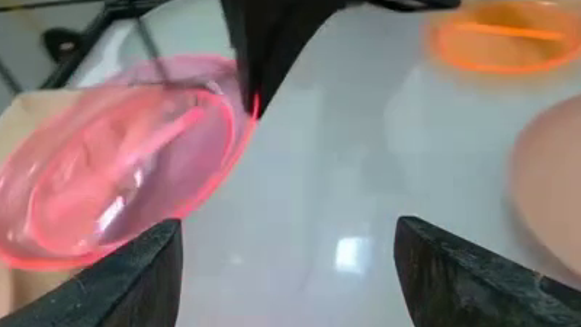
Range to the spot at pixel 289,176 (m)? Return JSON.
=> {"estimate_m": 0.419}
Which of the spot at pixel 573,256 and the spot at pixel 310,3 is at the front, depth-wise? Return JSON.
=> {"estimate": "spot at pixel 310,3"}
What's the depth of the spot at pixel 270,221 in this frame (m)? Return JSON.
=> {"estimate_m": 0.389}
What's the depth of the spot at pixel 427,303 in this frame (m)? Return JSON.
=> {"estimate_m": 0.094}
Tell me how far into the scene the spot at pixel 92,125 sits, measured from the camera. I need it in m. Return JSON.
=> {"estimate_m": 0.268}
please estimate depth for the spot at pixel 417,53
I need it in m. Return JSON.
=> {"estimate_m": 0.502}
